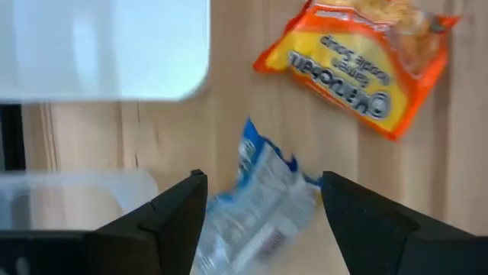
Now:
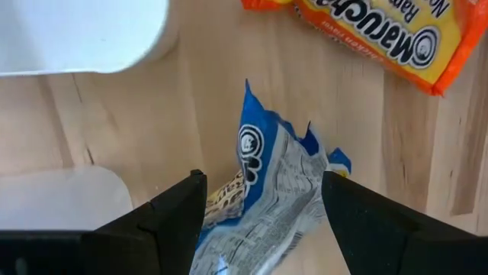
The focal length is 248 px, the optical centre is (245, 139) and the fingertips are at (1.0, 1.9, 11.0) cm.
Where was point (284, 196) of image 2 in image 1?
[268, 194]
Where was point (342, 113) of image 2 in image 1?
[324, 150]
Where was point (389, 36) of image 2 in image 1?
[349, 95]
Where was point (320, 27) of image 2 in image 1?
[306, 86]
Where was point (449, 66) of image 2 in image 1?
[401, 120]
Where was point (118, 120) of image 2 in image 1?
[161, 138]
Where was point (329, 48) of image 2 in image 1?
[314, 101]
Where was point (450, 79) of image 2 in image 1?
[403, 129]
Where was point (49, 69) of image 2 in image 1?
[124, 96]
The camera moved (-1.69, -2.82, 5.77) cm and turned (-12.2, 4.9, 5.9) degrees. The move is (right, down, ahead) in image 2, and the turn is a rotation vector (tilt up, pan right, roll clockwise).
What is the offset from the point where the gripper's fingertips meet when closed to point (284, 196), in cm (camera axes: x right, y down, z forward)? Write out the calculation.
Match in image 1: (268, 194)
Lens distortion: small
With the camera's turn undone = (268, 194) rotated by (12.2, -4.9, -5.9) degrees = (249, 139)
Parallax in y = 139 - 196 = -57 px
Pixels from centre = 139 - 139 = 0 px
Depth = (focal length × move down - pixels from centre × move ahead) / parallax = (248 × (-2.82) - 0 × 5.77) / (-57) = (-699.36 - 0) / (-57) = -699.36 / (-57) = 12.3 cm
Right of the camera = (x - centre x) × depth / focal length = (284 - 245) × 12.3 / 248 = 1.9 cm
Down from the camera = (y - centre y) × depth / focal length = (196 - 139) × 12.3 / 248 = 2.8 cm
From the fingertips = (right, down, depth) - fingertips = (1.9, 2.8, 12.3) - (1.0, 1.9, 11.0) = (0.9, 0.9, 1.3) cm
Between the fingers? maybe
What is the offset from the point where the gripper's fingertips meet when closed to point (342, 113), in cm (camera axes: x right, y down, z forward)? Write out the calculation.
Match in image 1: (324, 150)
Lens distortion: small
With the camera's turn undone = (324, 150) rotated by (12.2, -4.9, -5.9) degrees = (300, 90)
Parallax in x = 300 - 342 = -42 px
Pixels from centre = 300 - 245 = 55 px
Depth = (focal length × move right - pixels from centre × move ahead) / parallax = (248 × (-1.69) - 55 × 5.77) / (-42) = (-419.12 - 317.35) / (-42) = -736.47 / (-42) = 17.5 cm
Right of the camera = (x - centre x) × depth / focal length = (342 - 245) × 17.5 / 248 = 6.8 cm
Down from the camera = (y - centre y) × depth / focal length = (113 - 139) × 17.5 / 248 = -1.8 cm
From the fingertips = (right, down, depth) - fingertips = (6.8, -1.8, 17.5) - (1.0, 1.9, 11.0) = (5.8, -3.7, 6.5) cm
Between the fingers? no
